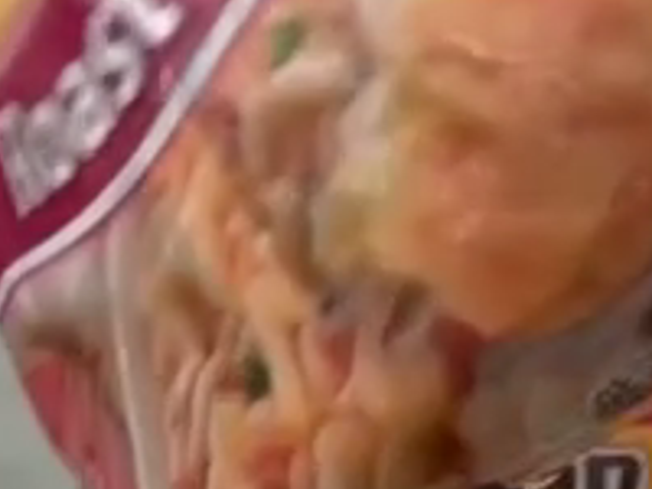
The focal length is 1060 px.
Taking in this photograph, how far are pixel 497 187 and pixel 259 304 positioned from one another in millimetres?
25

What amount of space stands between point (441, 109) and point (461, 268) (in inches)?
0.44

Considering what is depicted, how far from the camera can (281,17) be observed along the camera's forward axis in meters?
0.086

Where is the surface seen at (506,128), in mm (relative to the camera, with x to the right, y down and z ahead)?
(12, -8, 70)

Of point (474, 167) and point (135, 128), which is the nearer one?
point (474, 167)

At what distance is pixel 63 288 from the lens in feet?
0.359

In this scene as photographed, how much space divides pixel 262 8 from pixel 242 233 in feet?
0.059

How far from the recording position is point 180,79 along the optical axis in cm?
9.5

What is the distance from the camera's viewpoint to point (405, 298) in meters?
0.075

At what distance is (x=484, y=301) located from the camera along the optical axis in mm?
72

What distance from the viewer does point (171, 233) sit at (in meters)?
0.096

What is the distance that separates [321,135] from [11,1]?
4.1 centimetres

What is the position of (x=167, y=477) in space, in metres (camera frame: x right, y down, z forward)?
(-0.014, 0.022, 0.101)

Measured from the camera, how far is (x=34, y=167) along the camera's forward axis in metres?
0.110

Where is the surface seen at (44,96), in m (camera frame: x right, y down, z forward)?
(-0.026, -0.014, 0.107)

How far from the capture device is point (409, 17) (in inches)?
3.00

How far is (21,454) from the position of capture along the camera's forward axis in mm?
1937
